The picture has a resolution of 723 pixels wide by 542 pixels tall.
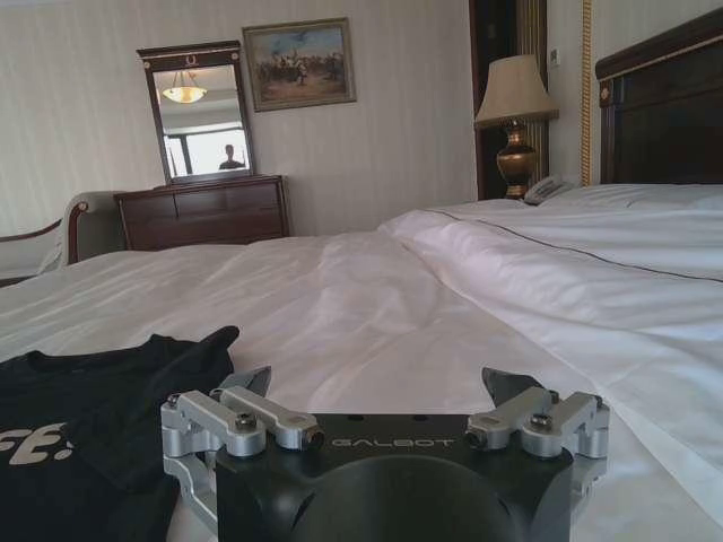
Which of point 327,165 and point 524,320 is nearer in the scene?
point 524,320

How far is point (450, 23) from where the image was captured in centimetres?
341.7

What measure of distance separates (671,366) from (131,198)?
10.833 ft

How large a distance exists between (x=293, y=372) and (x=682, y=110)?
1694 mm

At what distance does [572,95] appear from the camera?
7.153ft

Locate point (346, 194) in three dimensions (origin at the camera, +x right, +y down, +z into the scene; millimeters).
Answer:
(-78, -658, 3646)

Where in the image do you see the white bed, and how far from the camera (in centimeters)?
[373,306], 70.0 centimeters

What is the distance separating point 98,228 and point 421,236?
8.708 feet

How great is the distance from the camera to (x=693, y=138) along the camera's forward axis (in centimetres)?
148.3

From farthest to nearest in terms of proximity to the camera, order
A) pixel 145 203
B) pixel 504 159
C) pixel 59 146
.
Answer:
pixel 59 146 → pixel 145 203 → pixel 504 159

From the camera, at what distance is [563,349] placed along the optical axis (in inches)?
16.96

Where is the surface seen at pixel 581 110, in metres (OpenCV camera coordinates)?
(1.087, -0.795, 2.114)

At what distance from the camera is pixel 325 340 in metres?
0.603

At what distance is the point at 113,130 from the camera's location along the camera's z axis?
339.3 cm

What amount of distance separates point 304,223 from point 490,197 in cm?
153.8

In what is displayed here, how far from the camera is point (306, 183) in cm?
360.4

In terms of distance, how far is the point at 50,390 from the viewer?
1.692 ft

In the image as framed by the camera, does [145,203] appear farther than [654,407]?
Yes
